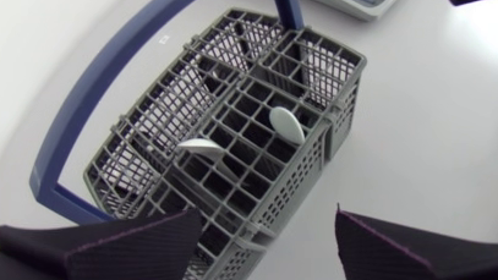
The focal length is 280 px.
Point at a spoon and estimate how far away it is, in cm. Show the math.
Location: (285, 122)
Edges: (271, 110), (304, 142)
Apparent span = √((304 - 271)² + (142 - 110)²) = 46 px
Actual span ≈ 2.9 cm
Distance from the camera = focal length · actual span / apparent span = 280 · 2.9 / 46 = 17.7 cm
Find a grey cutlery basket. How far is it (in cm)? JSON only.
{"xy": [252, 66], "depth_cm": 21.3}
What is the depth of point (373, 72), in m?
0.341
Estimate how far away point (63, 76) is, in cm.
45.0
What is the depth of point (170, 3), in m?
0.112
